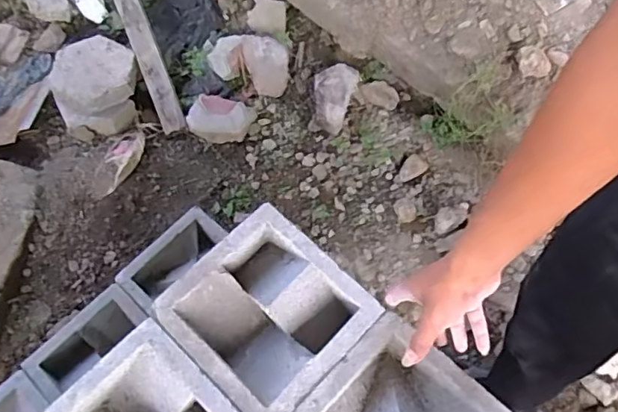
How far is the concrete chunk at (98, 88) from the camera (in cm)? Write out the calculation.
Edge pixels: (89, 37), (89, 142)
Actual size: about 26.5 cm
Apparent size = 142 - 37 = 105 px
Focal length: about 540 px
Distance from the camera = focal length * actual size / apparent size = 540 * 26.5 / 105 = 136.3 cm
